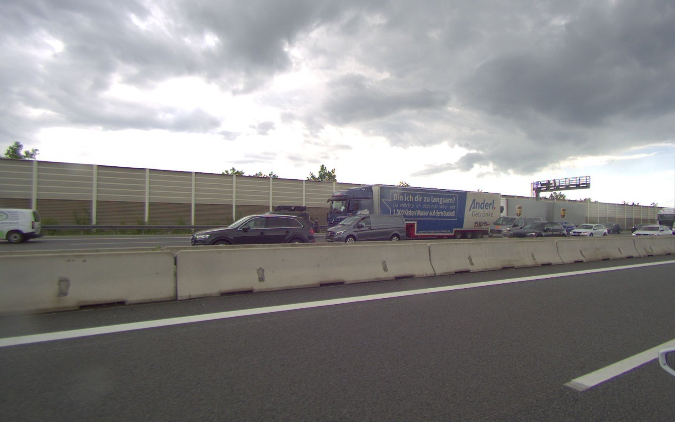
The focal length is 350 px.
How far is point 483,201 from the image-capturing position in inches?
1207

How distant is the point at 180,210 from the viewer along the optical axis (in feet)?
111

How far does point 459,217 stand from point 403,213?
5963mm

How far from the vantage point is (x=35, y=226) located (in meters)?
18.8

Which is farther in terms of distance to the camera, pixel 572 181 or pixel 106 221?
pixel 572 181

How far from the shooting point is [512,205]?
1542 inches

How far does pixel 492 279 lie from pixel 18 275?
891 centimetres

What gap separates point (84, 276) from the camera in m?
5.37

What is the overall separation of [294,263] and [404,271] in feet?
9.24

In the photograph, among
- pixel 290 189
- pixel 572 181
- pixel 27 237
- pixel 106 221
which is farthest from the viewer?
pixel 572 181

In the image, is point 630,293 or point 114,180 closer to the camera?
point 630,293

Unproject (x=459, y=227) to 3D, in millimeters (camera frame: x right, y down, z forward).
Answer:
(10079, 1110, 29221)

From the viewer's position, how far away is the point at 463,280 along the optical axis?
7.99 meters

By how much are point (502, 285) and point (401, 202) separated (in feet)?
61.0

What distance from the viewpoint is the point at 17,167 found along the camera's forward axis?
27940mm

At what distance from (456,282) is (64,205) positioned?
3376cm

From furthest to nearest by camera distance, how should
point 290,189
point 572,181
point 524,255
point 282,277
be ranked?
1. point 572,181
2. point 290,189
3. point 524,255
4. point 282,277

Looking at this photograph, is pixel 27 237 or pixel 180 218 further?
pixel 180 218

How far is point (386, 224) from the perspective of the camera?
816 inches

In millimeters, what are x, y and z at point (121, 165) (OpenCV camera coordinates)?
(-19932, -4209, 31524)

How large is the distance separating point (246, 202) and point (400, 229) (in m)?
20.9

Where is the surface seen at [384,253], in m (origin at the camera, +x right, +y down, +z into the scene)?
(1.07, 0.93, 8.33)

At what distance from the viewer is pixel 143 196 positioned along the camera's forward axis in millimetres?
32374
